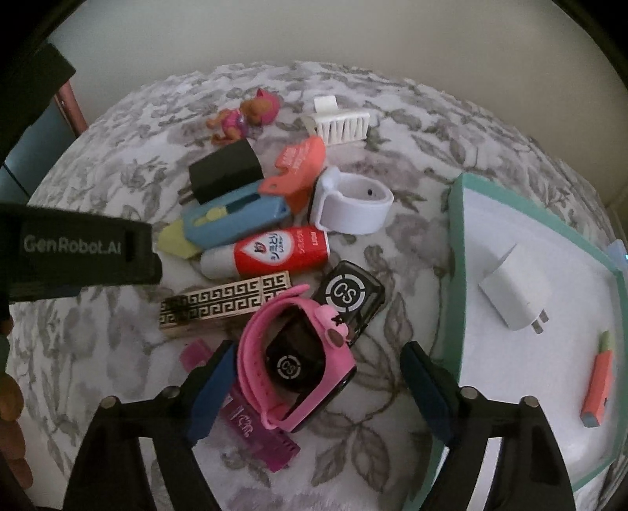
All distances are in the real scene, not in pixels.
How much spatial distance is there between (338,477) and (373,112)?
0.321 meters

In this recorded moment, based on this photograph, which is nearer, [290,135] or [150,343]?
[150,343]

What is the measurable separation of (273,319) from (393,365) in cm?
6.8

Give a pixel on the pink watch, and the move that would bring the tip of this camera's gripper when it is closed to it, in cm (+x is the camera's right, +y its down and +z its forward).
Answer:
(298,370), offset (-1.0, 0.6, -2.5)

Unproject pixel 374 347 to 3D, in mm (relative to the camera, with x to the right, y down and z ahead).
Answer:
(30, 38, 124)

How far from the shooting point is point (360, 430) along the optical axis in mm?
106

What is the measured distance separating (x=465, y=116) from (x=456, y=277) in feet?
0.955

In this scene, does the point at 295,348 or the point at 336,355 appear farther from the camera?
the point at 295,348

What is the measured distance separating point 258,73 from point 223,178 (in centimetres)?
33.0

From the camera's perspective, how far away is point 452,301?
121 mm

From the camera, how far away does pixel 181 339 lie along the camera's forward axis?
125 millimetres

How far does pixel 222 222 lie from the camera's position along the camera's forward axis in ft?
0.454

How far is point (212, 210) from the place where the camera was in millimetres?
143

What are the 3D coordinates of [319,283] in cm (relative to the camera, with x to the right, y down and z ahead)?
(0.1, 0.4, 14.0)

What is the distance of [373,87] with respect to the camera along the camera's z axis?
0.856ft

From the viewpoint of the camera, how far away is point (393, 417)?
10.8 centimetres

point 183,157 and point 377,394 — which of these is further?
point 183,157

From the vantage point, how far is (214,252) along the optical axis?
133 millimetres
